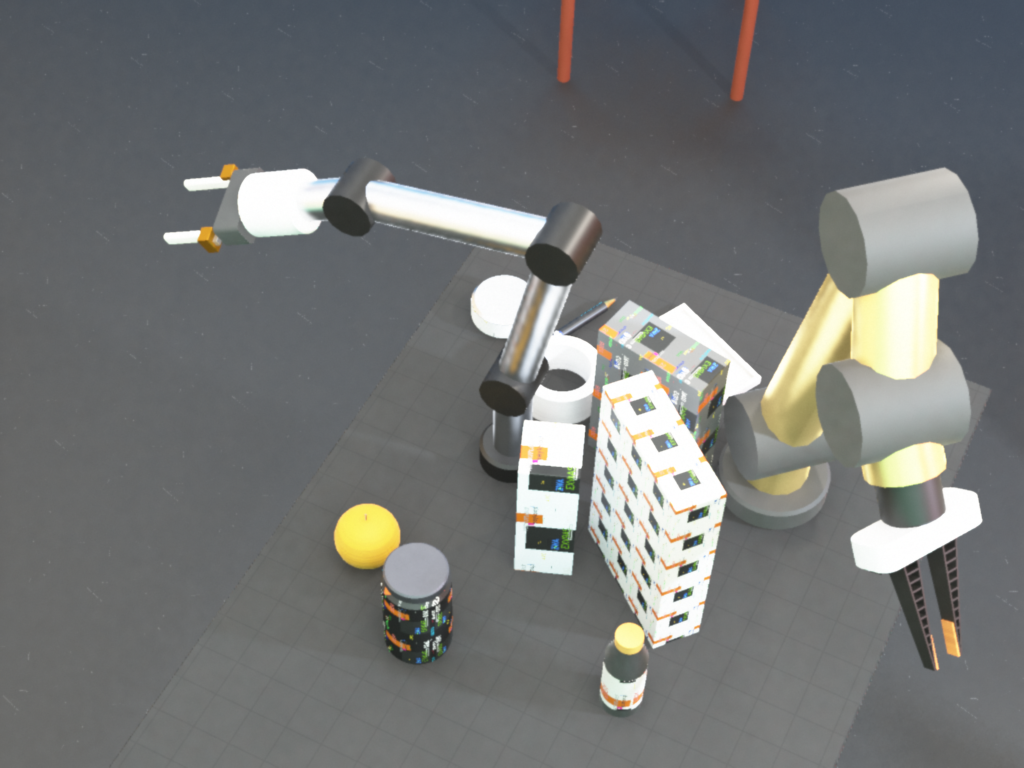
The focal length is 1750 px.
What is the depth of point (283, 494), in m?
3.135
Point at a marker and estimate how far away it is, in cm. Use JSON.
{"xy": [584, 318], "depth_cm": 226.1}
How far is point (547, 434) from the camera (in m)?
1.916
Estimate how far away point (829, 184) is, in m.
3.655
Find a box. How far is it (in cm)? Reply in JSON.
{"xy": [548, 496], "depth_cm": 191.3}
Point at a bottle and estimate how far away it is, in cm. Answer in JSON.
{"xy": [624, 672], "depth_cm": 184.4}
